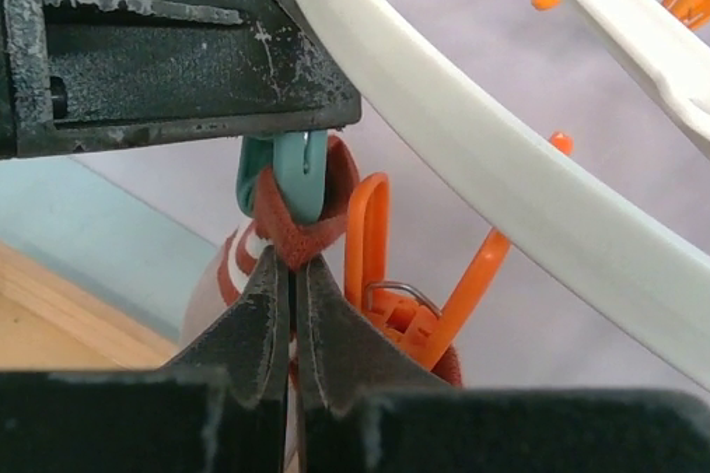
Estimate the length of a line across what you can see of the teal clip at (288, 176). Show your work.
Physical span ≈ 2.2 cm
Edge pixels: (237, 175), (325, 178)
Apparent span = √((325 - 237)² + (178 - 175)²) = 88 px
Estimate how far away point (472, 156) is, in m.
0.097
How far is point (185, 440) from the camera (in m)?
0.032
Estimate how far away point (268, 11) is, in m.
0.131
